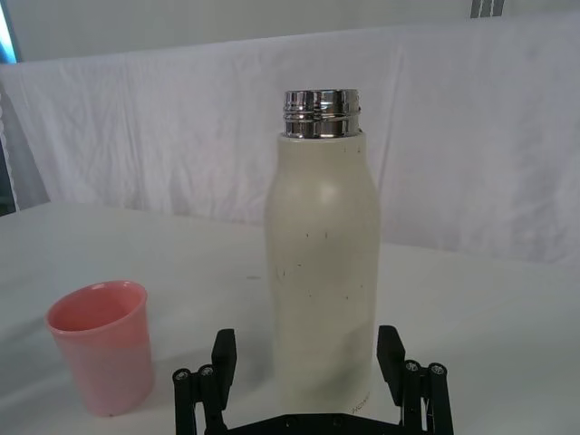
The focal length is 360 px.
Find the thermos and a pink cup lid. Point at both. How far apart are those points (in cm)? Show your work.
Thermos: at (322, 273), depth ≈ 16.9 cm
Pink cup lid: at (102, 344), depth ≈ 23.9 cm
Gap across the image ≈ 15.4 cm
Depth gap = 23.9 - 16.9 = 7.0 cm
Straight-line distance = √(gap across the image² + depth gap²) = √(15.4² + 7.0²) = 16.9 cm
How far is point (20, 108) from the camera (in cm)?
87.7
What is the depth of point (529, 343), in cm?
33.0
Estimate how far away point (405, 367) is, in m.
0.147
